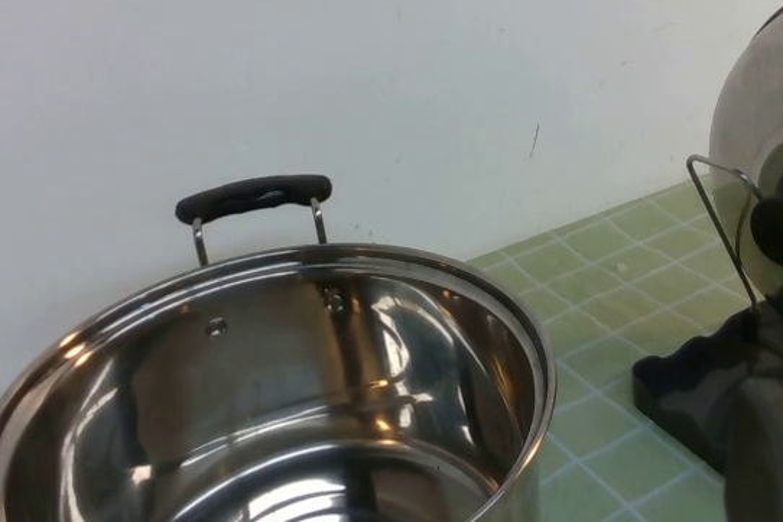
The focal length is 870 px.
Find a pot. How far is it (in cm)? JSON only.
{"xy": [325, 398], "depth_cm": 48.2}
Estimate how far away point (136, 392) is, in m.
0.43
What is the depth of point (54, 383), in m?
0.38
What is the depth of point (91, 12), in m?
0.48
